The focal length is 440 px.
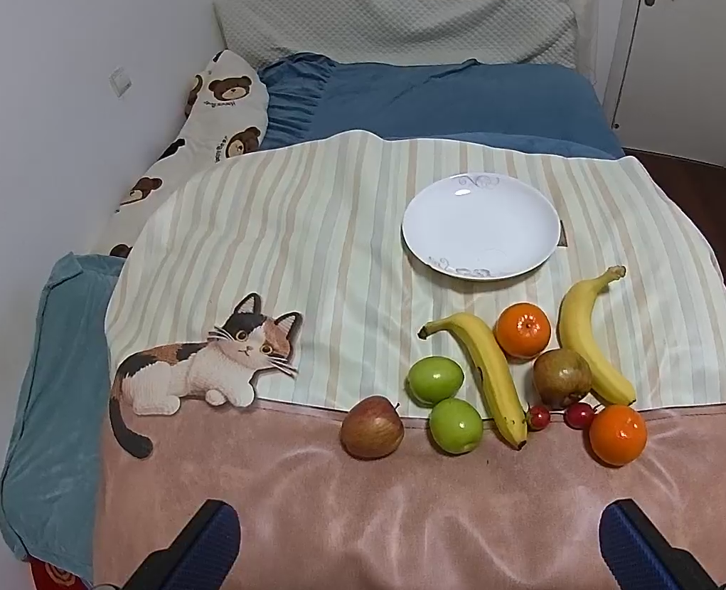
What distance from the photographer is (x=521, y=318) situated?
0.452 meters

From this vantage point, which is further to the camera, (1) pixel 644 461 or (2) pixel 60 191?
(2) pixel 60 191

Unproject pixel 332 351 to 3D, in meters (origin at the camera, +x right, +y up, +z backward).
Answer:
(-0.036, -0.065, -0.503)

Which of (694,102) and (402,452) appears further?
(694,102)

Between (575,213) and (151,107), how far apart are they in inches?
52.76

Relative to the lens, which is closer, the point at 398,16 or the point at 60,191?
the point at 60,191

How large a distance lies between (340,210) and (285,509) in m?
0.402

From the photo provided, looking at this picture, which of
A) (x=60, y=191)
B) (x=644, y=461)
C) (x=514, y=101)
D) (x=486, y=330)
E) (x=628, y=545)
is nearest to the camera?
(x=628, y=545)

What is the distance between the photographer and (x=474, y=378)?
1.539 feet

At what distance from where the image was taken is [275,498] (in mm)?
408

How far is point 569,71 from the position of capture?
1.454 meters

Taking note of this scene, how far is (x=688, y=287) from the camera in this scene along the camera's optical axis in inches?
16.98

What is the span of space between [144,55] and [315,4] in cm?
69.9

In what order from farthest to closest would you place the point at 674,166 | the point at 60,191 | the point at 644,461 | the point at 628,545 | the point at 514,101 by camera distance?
the point at 674,166 → the point at 514,101 → the point at 60,191 → the point at 644,461 → the point at 628,545

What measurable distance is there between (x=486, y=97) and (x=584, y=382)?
1250 millimetres

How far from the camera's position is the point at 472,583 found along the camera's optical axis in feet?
1.113

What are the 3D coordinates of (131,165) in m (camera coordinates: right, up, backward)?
(-0.731, 0.433, -1.206)

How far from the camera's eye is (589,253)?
50.6 cm

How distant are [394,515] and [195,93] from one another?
156.9cm

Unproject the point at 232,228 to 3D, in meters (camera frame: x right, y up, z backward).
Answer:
(-0.197, 0.104, -0.639)

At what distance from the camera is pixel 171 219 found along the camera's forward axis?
26.47 inches

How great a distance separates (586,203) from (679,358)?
267mm

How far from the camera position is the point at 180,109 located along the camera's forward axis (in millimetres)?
1418
